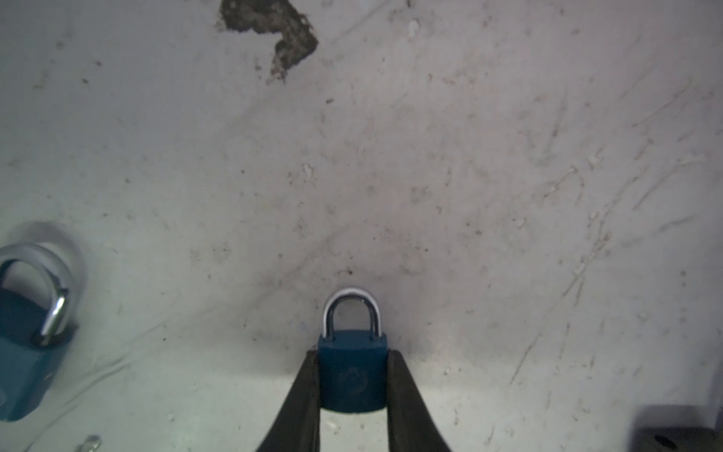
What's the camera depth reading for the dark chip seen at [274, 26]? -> 81 mm
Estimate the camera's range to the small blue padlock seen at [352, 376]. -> 86 mm
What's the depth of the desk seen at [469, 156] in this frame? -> 86 mm
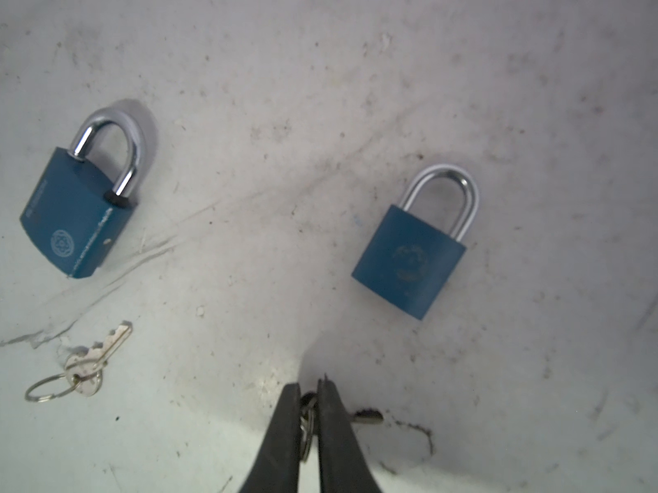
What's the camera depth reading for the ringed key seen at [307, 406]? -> 102 mm
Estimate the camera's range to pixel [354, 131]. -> 93 mm
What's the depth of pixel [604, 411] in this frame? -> 88 mm
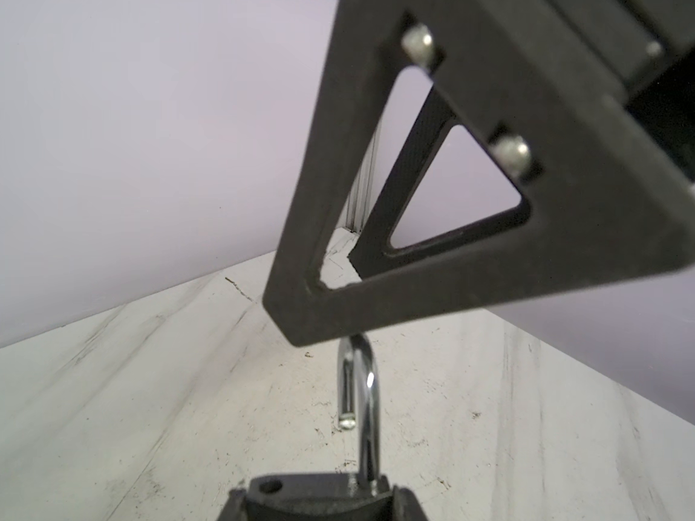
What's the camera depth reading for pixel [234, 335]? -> 511 mm
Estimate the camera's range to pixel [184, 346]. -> 480 mm
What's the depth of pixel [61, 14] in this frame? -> 399 mm
